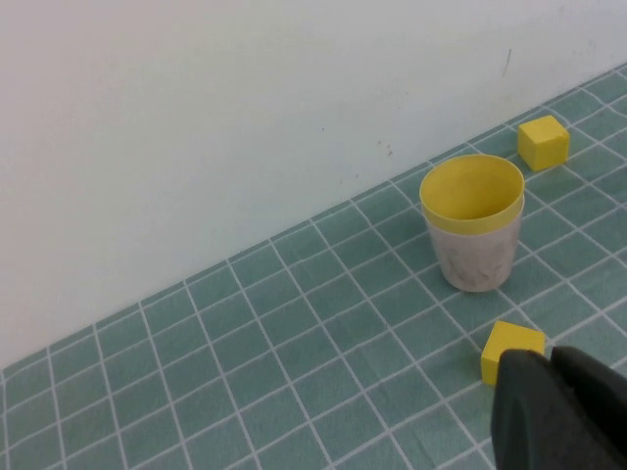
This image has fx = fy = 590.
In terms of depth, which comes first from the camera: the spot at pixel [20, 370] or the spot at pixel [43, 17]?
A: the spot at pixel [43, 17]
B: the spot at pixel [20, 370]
A
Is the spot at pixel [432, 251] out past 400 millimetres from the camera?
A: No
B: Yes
B
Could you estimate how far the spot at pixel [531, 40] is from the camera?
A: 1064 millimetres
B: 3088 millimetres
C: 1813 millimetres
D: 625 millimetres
D
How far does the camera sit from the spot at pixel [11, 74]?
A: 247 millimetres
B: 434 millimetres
B
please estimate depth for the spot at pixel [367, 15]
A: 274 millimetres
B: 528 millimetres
B
